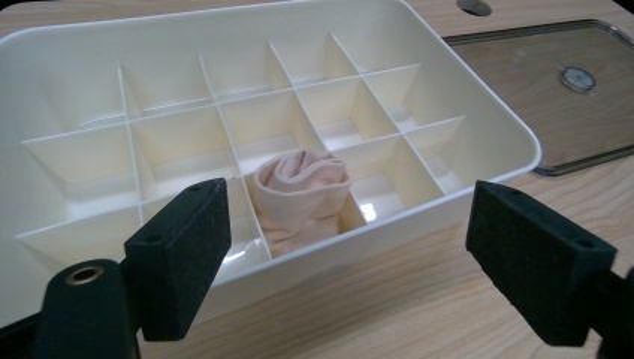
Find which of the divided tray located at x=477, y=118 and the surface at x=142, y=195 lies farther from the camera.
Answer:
divided tray located at x=477, y=118
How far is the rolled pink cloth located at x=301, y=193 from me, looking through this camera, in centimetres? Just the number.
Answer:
17.2
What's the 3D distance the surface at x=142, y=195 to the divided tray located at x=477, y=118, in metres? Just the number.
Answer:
0.228
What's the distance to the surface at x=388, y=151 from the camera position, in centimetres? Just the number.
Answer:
24.0
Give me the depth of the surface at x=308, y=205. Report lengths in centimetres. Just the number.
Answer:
18.2
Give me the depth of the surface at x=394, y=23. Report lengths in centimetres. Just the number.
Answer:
28.8
